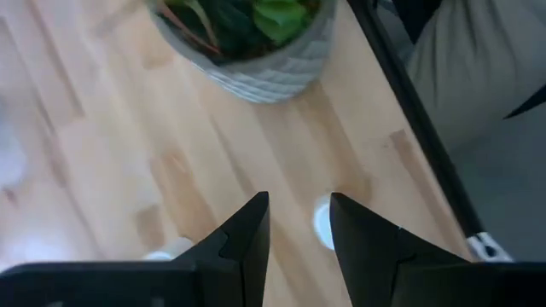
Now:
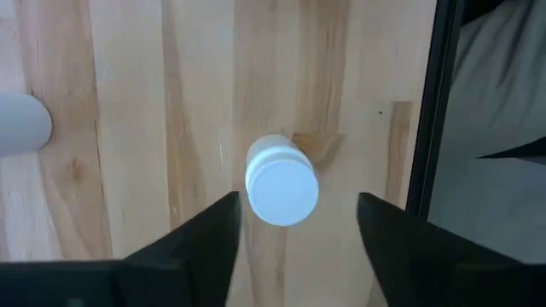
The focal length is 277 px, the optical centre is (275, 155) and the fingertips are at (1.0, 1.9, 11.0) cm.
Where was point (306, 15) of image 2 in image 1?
[308, 121]
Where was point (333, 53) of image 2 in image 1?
[334, 130]
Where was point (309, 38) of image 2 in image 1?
[317, 133]
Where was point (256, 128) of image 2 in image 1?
[311, 197]
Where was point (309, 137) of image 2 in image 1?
[346, 187]
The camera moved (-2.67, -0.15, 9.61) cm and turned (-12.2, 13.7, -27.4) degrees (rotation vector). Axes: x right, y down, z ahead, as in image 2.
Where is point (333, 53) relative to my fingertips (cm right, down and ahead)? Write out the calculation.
In image 1: (334, 130)
Lens distortion: small
With the camera's turn undone = (334, 130) rotated by (12.2, -13.7, 27.4) degrees = (289, 87)
Disparity in x = 289 - 333 = -44 px
Pixels from centre = 289 - 275 = 14 px
Depth = (focal length * move right - pixels from centre * move ahead) / disparity = (277 * (-2.67) - 14 * 9.61) / (-44) = (-739.59 - 134.54) / (-44) = -874.13 / (-44) = 19.9 cm
Right of the camera = (x - centre x) * depth / focal length = (333 - 275) * 19.9 / 277 = 4.2 cm
Down from the camera = (y - centre y) * depth / focal length = (53 - 155) * 19.9 / 277 = -7.3 cm
Offset = (right, down, depth) - fingertips = (4.2, -7.3, 19.9) - (1.0, 1.9, 11.0) = (3.2, -9.2, 8.9) cm
Would the fingertips close on that exact spot? no
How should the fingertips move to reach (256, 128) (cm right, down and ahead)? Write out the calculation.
In image 1: (311, 197)
Lens distortion: small
With the camera's turn undone = (311, 197) rotated by (12.2, -13.7, 27.4) degrees = (237, 136)
Disparity in x = 237 - 256 = -19 px
Pixels from centre = 237 - 275 = -38 px
Depth = (focal length * move right - pixels from centre * move ahead) / disparity = (277 * (-2.67) - (-38) * 9.61) / (-19) = (-739.59 - (-365.18)) / (-19) = -374.41 / (-19) = 19.7 cm
Right of the camera = (x - centre x) * depth / focal length = (256 - 275) * 19.7 / 277 = -1.4 cm
Down from the camera = (y - centre y) * depth / focal length = (128 - 155) * 19.7 / 277 = -1.9 cm
Offset = (right, down, depth) - fingertips = (-1.4, -1.9, 19.7) - (1.0, 1.9, 11.0) = (-2.4, -3.8, 8.7) cm
Would the fingertips close on that exact spot? no
